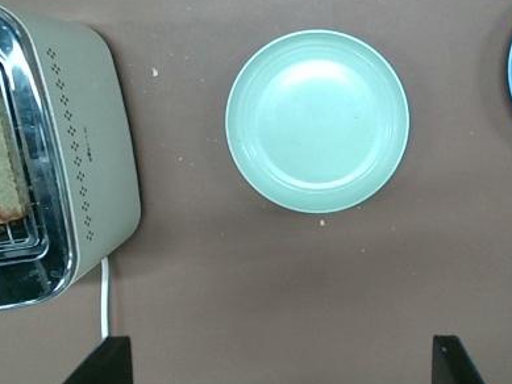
Bucketing x into two bins where bin 0 is the left half, which does the toaster fall in, column 0 or column 1?

column 0

Poking the toaster so it moves toward the image's vertical centre line: left or right side?

left

